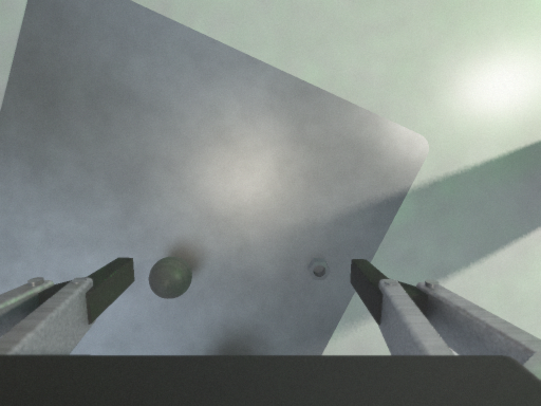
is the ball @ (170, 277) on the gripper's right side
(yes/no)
no
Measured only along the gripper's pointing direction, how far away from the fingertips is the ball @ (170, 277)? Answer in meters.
0.123 meters
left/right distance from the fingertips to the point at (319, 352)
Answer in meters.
0.069 meters to the right
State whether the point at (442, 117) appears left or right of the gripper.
right
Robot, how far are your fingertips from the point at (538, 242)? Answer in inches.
12.9 inches
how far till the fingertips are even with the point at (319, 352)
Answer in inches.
6.3 inches
